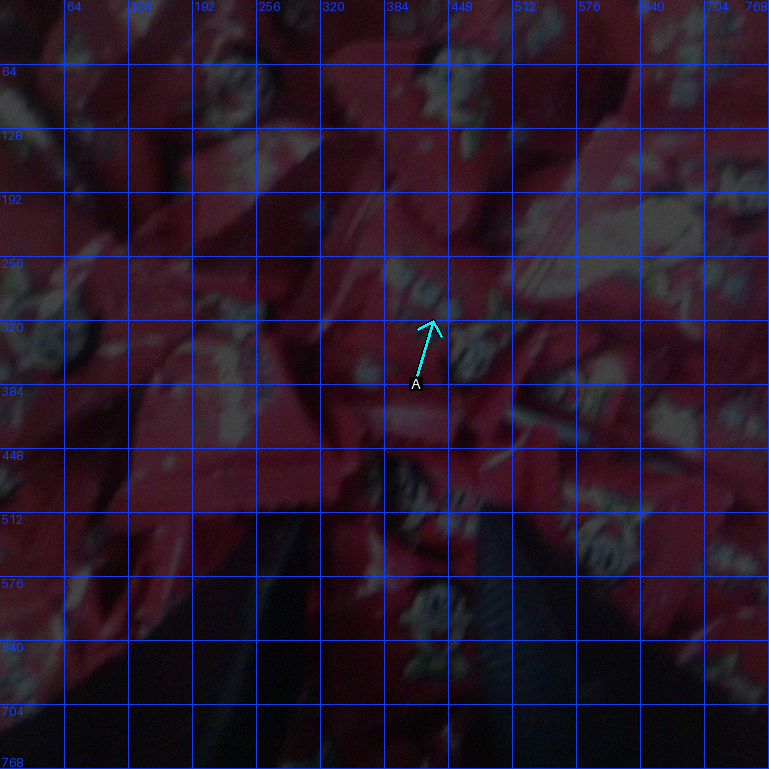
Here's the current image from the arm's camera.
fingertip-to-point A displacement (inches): 0.2 to the right, 1.4 up, 0.3 forward
